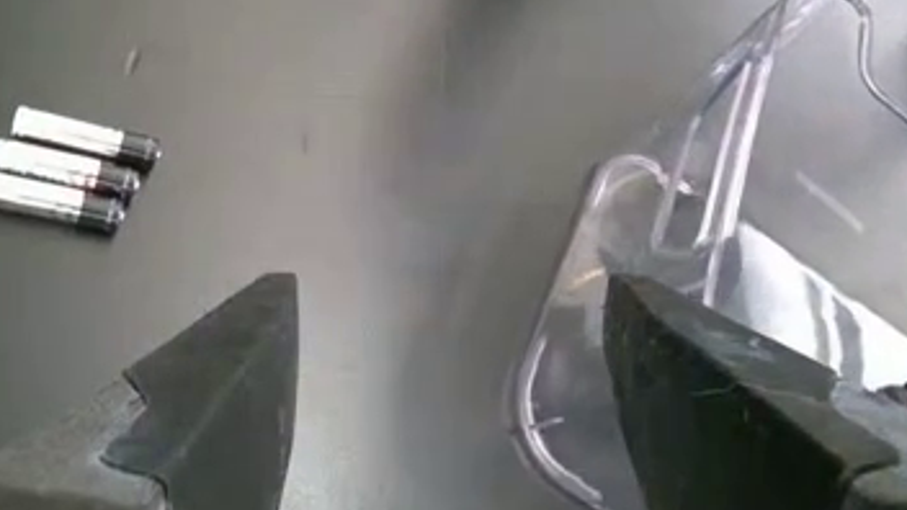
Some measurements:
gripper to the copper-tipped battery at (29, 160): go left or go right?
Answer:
left
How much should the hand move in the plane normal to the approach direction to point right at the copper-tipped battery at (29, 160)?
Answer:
left: 0.114 meters, down: 0.031 meters
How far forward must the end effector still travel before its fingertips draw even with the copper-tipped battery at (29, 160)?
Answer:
around 0.140 meters
